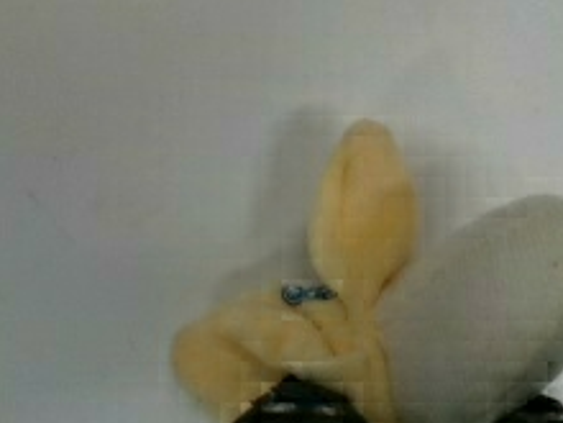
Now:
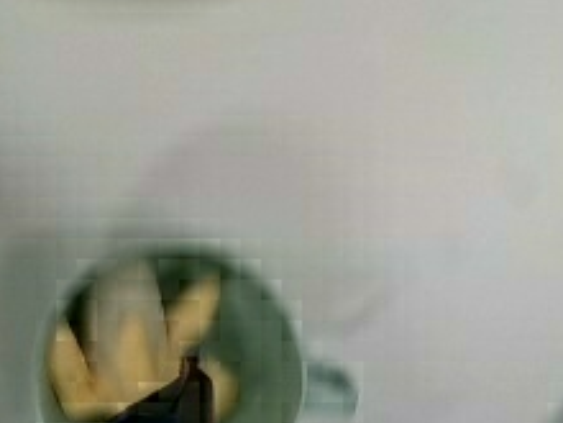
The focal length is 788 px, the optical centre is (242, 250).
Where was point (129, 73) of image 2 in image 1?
out of view
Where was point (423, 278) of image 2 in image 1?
out of view
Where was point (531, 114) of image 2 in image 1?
out of view
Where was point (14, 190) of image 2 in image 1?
out of view
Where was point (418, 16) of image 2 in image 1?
out of view
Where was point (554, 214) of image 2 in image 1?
out of view
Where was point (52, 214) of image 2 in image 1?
out of view
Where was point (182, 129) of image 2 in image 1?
out of view
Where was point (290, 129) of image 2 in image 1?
out of view
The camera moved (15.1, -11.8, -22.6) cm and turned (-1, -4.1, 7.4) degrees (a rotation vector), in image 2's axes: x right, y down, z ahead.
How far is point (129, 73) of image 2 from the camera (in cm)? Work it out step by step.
In image 1: out of view, so can't triangulate
Depth by eye: about 38.7 cm
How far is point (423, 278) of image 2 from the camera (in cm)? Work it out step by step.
In image 1: out of view, so can't triangulate
Depth by eye: about 37.8 cm
